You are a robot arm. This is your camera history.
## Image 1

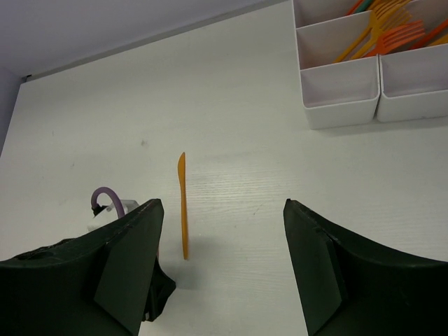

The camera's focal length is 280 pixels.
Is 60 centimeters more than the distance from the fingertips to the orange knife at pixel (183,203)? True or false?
True
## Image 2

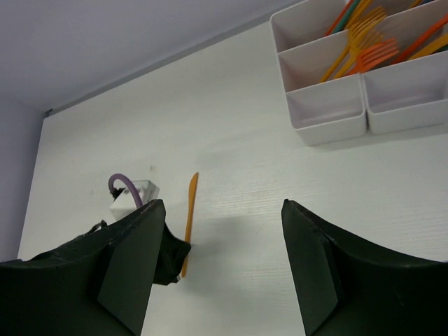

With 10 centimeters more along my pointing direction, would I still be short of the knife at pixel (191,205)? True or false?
True
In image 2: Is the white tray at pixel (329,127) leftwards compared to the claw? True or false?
False
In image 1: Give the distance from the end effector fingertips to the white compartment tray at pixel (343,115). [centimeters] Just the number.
30.2
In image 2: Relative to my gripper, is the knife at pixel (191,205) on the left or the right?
left
